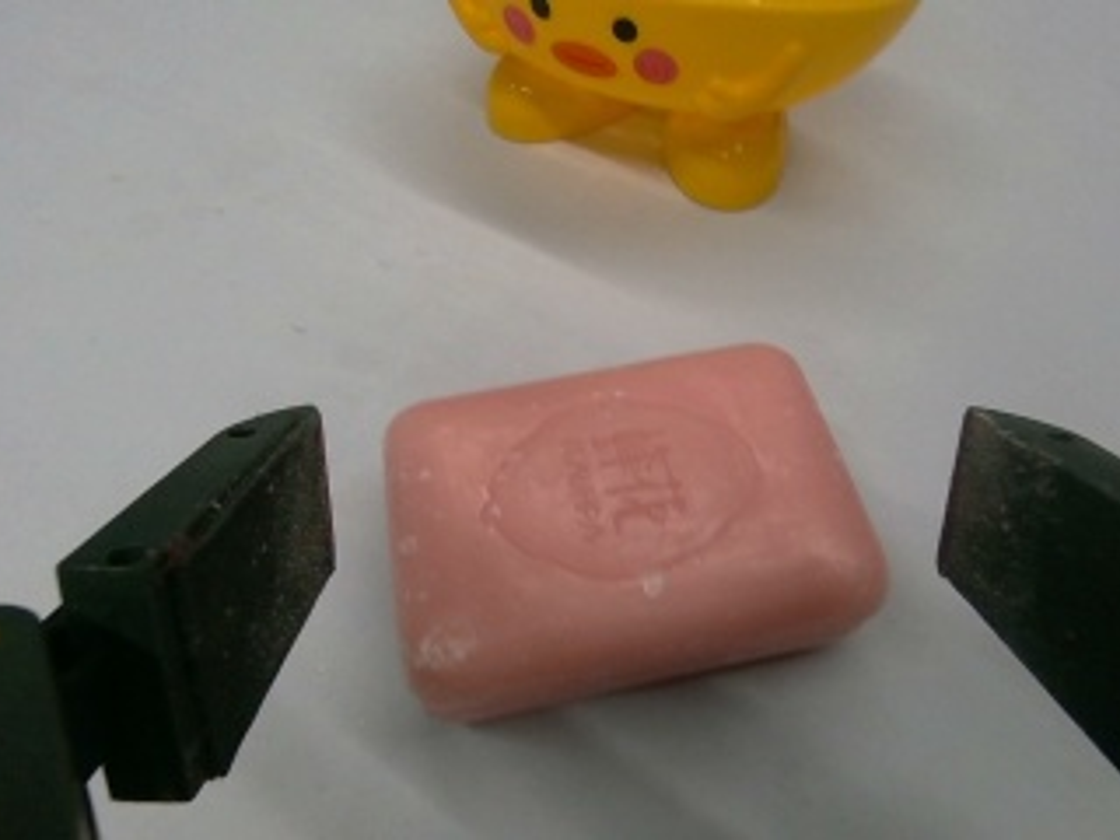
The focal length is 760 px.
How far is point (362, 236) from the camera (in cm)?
19.8
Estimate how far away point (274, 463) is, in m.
0.081
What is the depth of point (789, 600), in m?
0.116
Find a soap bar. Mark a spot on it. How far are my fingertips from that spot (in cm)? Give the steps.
Where the fingertips would meet: at (632, 463), depth ≈ 11.2 cm
Soap bar: at (631, 540), depth ≈ 11.8 cm
Ahead = object depth - fingertip depth = 11.8 - 11.2 = 0.6 cm
Right of the fingertips ≈ 0.0 cm
Down from the fingertips ≈ 1.2 cm
Total distance = √(ahead² + right² + down²) = √(0.6² + 0.0² + 1.2²) = 1.3 cm
